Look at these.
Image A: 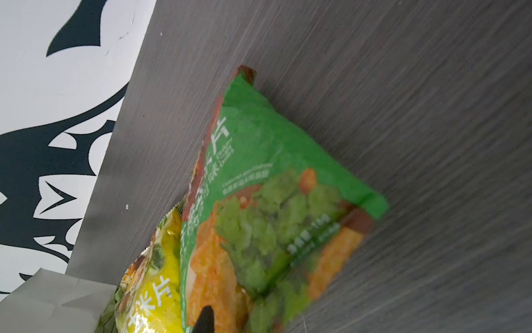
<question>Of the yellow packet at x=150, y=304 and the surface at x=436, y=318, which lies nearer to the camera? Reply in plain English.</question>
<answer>Between the yellow packet at x=150, y=304 and the surface at x=436, y=318, the lens is nearest to the surface at x=436, y=318.</answer>
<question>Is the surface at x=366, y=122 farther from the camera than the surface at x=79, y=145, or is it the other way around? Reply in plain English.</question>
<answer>Measured from the camera, the farther of the surface at x=366, y=122 and the surface at x=79, y=145 is the surface at x=79, y=145.</answer>
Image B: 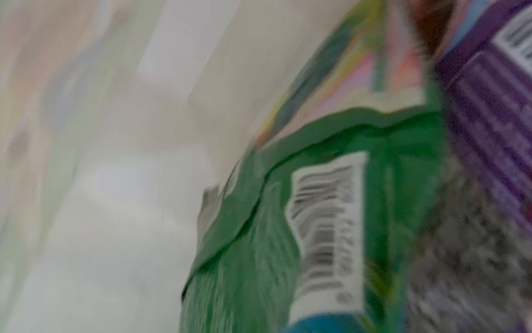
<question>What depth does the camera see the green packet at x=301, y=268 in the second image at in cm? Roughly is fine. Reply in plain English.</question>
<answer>The z-distance from the camera to the green packet at x=301, y=268 in the second image is 8cm.</answer>
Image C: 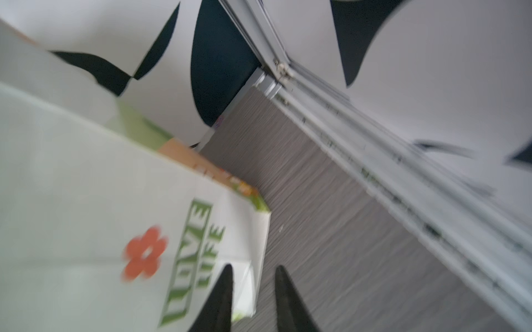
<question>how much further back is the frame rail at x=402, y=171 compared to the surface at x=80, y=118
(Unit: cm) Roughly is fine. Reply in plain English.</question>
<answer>The range offset of the frame rail at x=402, y=171 beyond the surface at x=80, y=118 is 11cm.</answer>
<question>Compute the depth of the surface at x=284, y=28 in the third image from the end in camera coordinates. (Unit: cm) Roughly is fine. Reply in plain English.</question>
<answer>The surface at x=284, y=28 in the third image from the end appears at a camera distance of 16cm.</answer>
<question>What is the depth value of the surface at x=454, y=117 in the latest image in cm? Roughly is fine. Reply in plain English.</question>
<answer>Looking through the camera, the surface at x=454, y=117 in the latest image is about 13cm away.</answer>
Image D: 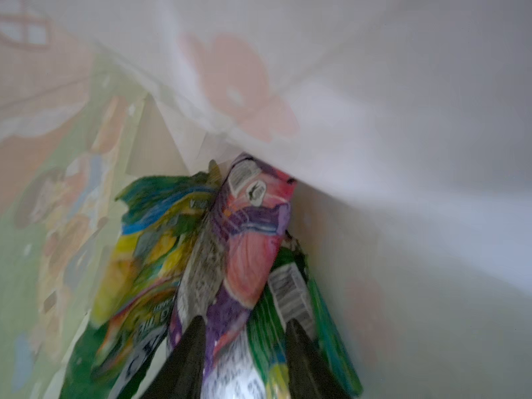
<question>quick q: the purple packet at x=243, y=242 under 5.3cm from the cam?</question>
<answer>No</answer>
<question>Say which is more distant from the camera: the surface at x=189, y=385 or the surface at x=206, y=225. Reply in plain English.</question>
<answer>Of the surface at x=189, y=385 and the surface at x=206, y=225, the more distant from the viewpoint is the surface at x=206, y=225.</answer>
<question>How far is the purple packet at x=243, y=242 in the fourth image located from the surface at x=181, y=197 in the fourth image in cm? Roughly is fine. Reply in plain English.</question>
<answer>In the real scene, the purple packet at x=243, y=242 in the fourth image and the surface at x=181, y=197 in the fourth image are separated by 4cm, point to point.</answer>
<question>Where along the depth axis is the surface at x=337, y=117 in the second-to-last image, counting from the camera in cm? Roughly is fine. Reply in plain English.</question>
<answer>Measured from the camera, the surface at x=337, y=117 in the second-to-last image is 24cm away.</answer>
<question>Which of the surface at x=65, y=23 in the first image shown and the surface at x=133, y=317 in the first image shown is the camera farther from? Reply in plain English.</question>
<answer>Between the surface at x=65, y=23 in the first image shown and the surface at x=133, y=317 in the first image shown, the more distant from the lens is the surface at x=65, y=23 in the first image shown.</answer>
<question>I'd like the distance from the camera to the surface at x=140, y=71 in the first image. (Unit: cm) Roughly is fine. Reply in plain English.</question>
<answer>From the lens, the surface at x=140, y=71 in the first image is about 28cm away.</answer>
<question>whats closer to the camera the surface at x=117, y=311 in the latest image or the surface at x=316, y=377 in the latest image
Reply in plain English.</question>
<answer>Looking at the surface at x=117, y=311 in the latest image and the surface at x=316, y=377 in the latest image, the camera sits closer to the surface at x=316, y=377 in the latest image.</answer>
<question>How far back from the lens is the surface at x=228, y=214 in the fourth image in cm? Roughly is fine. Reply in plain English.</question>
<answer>The camera depth at the surface at x=228, y=214 in the fourth image is 12cm.</answer>
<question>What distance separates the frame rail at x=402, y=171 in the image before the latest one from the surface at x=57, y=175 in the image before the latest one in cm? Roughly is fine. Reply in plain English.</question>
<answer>A straight line from the frame rail at x=402, y=171 in the image before the latest one to the surface at x=57, y=175 in the image before the latest one would be 26cm long.</answer>
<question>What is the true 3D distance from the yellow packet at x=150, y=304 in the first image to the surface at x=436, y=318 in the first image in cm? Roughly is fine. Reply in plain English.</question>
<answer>The straight-line distance between the yellow packet at x=150, y=304 in the first image and the surface at x=436, y=318 in the first image is 16cm.</answer>
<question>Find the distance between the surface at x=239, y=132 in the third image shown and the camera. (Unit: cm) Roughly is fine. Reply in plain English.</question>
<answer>The camera sees the surface at x=239, y=132 in the third image shown at a depth of 29cm.</answer>
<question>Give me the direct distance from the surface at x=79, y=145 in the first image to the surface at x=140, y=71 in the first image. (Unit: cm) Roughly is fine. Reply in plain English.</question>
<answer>A straight line from the surface at x=79, y=145 in the first image to the surface at x=140, y=71 in the first image would be 18cm long.</answer>
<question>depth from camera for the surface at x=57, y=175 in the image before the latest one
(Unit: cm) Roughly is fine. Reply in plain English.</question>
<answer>Along the camera's viewing axis, the surface at x=57, y=175 in the image before the latest one is 8cm out.</answer>
